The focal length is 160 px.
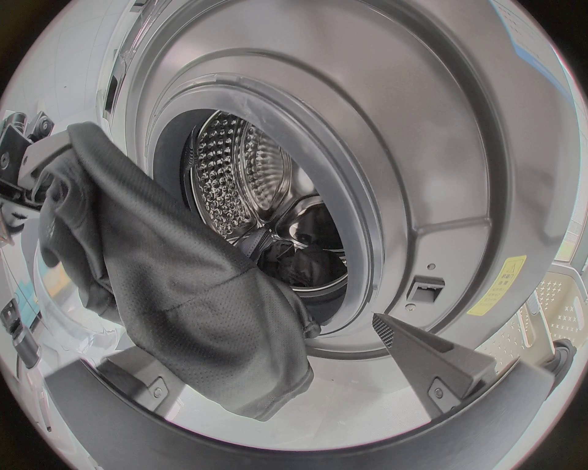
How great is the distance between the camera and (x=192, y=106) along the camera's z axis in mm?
82

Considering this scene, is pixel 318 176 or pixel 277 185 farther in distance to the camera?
pixel 277 185

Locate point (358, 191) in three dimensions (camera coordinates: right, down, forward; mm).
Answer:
(31, -21, 74)

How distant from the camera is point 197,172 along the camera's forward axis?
0.813 feet

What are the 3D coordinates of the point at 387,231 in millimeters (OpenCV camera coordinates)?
(51, -2, 80)

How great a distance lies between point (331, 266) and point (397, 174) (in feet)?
1.079

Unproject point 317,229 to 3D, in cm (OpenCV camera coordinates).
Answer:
(6.6, -1.4, 46.6)

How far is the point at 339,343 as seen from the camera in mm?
196

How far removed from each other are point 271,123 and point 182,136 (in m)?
0.151

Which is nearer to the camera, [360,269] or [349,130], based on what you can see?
[349,130]

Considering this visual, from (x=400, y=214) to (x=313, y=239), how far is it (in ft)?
1.359

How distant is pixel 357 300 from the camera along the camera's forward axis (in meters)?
0.113

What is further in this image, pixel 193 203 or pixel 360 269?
pixel 193 203

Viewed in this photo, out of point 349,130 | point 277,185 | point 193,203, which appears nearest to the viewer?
point 349,130

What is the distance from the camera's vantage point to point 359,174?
0.229 feet

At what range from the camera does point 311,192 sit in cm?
39.2

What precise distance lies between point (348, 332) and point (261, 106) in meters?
0.214

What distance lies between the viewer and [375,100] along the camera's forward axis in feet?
0.166

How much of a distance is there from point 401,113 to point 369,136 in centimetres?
1.7

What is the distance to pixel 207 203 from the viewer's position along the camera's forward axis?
0.322 meters

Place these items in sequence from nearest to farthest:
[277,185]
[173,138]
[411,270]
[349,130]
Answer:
[349,130] < [411,270] < [173,138] < [277,185]

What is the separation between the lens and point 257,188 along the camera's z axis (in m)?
0.454

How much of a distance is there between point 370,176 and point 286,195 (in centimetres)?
37.4
